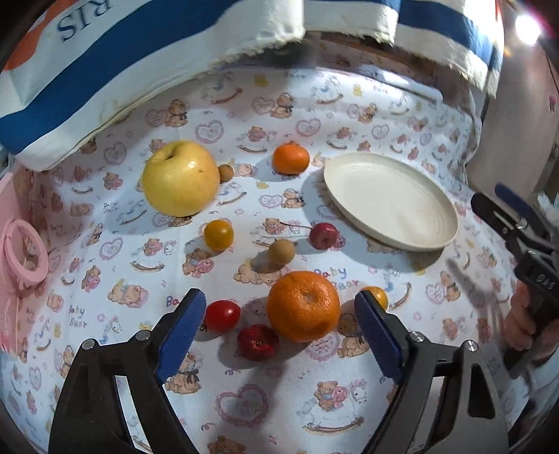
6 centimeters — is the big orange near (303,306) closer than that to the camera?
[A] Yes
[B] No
B

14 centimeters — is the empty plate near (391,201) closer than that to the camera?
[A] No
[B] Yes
A

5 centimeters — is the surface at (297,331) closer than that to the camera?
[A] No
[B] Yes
A

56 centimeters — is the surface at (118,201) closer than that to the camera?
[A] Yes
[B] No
A

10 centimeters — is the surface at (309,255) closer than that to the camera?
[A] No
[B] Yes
A

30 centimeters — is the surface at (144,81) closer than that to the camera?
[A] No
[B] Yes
B

